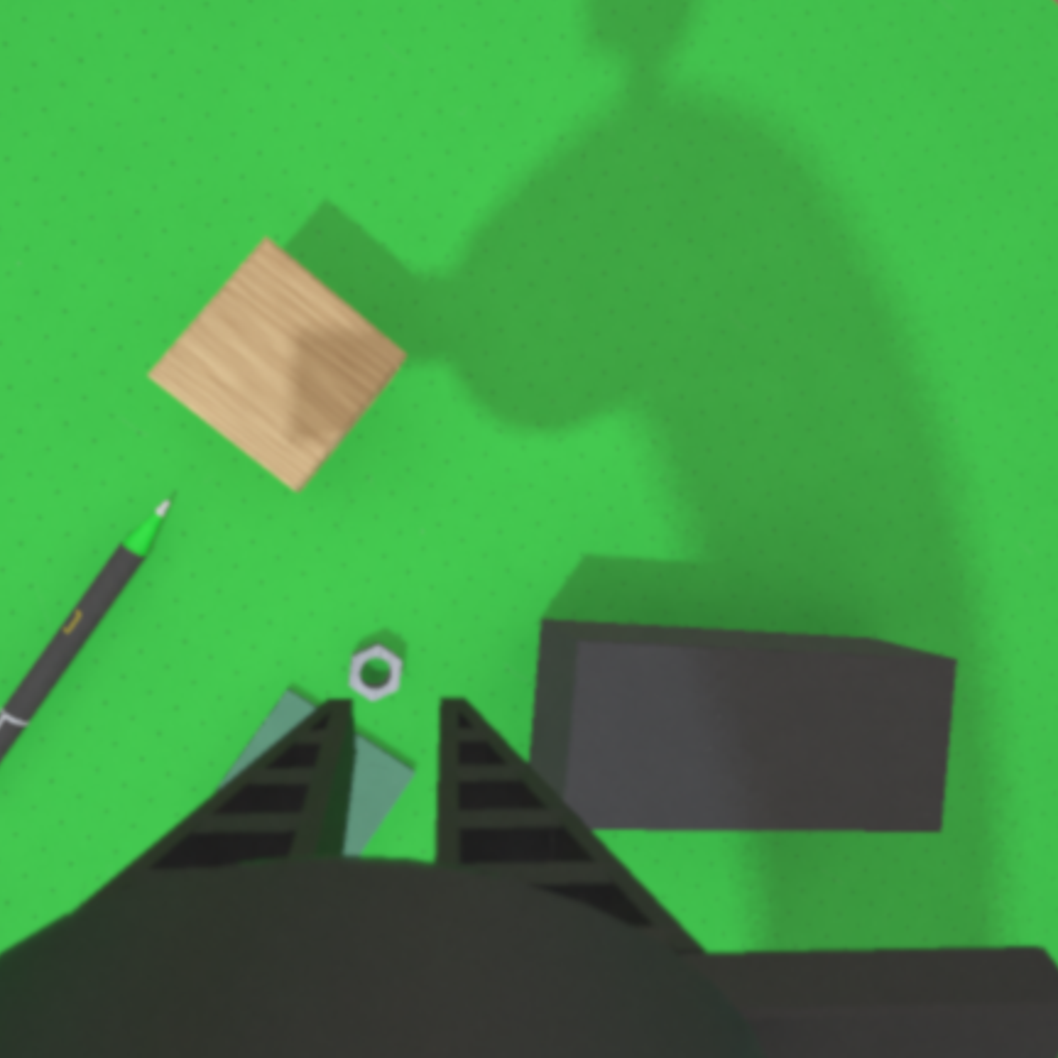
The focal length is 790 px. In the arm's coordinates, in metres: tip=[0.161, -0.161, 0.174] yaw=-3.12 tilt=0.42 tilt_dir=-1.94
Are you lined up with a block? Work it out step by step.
Block: at (280, 366)
Where the gripper would land: (352, 595)
Offset right in the picture ~ -0.021 m
Offset up in the picture ~ 0.068 m
Picture right, in the arm's axes = (cos(yaw), sin(yaw)) = (cos(-3.12), sin(-3.12)) = (-1.000, -0.022)
Picture up, in the arm's axes = (-sin(yaw), cos(yaw)) = (0.022, -1.000)
Move = offset right * picture right + offset up * picture up = -0.021 * (-1.000, -0.022) + 0.068 * (0.022, -1.000) = (0.022, -0.068) m
New position = tip + move = (0.161, -0.161) + (0.022, -0.068) = (0.183, -0.229) m
Length of the move = sqrt(0.022**2 + (-0.068)**2) = 0.071 m
Lined up (within 0.02 m)? 0.071 >= 0.02, so no
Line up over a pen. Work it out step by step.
Pen: at (52, 664)
Where the gripper would land: (352, 595)
Offset right in the picture ~ -0.091 m
Offset up in the picture ~ -0.018 m
Picture right, in the arm's axes = (cos(yaw), sin(yaw)) = (cos(-3.12), sin(-3.12)) = (-1.000, -0.022)
Picture up, in the arm's axes = (-sin(yaw), cos(yaw)) = (0.022, -1.000)
Move = offset right * picture right + offset up * picture up = -0.091 * (-1.000, -0.022) + (-0.018) * (0.022, -1.000) = (0.091, 0.020) m
New position = tip + move = (0.161, -0.161) + (0.091, 0.020) = (0.252, -0.141) m
Length of the move = sqrt(0.091**2 + 0.020**2) = 0.093 m
Already lined up (within 0.02 m)? 0.093 >= 0.02, so no
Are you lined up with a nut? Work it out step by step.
Nut: at (380, 686)
Where the gripper would land: (352, 595)
Offset right in the picture ~ 0.008 m
Offset up in the picture ~ -0.030 m
Picture right, in the arm's axes = (cos(yaw), sin(yaw)) = (cos(-3.12), sin(-3.12)) = (-1.000, -0.022)
Picture up, in the arm's axes = (-sin(yaw), cos(yaw)) = (0.022, -1.000)
Move = offset right * picture right + offset up * picture up = 0.008 * (-1.000, -0.022) + (-0.030) * (0.022, -1.000) = (-0.009, 0.030) m
New position = tip + move = (0.161, -0.161) + (-0.009, 0.030) = (0.152, -0.131) m
Length of the move = sqrt((-0.009)**2 + 0.030**2) = 0.031 m
Lined up (within 0.02 m)? 0.031 >= 0.02, so no
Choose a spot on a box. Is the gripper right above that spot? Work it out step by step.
Box: at (740, 728)
Where the gripper would land: (352, 595)
Offset right in the picture ~ 0.118 m
Offset up in the picture ~ -0.041 m
Picture right, in the arm's axes = (cos(yaw), sin(yaw)) = (cos(-3.12), sin(-3.12)) = (-1.000, -0.022)
Picture up, in the arm's axes = (-sin(yaw), cos(yaw)) = (0.022, -1.000)
Move = offset right * picture right + offset up * picture up = 0.118 * (-1.000, -0.022) + (-0.041) * (0.022, -1.000) = (-0.119, 0.038) m
New position = tip + move = (0.161, -0.161) + (-0.119, 0.038) = (0.042, -0.123) m
Length of the move = sqrt((-0.119)**2 + 0.038**2) = 0.125 m
Lined up (within 0.02 m)? 0.125 >= 0.02, so no
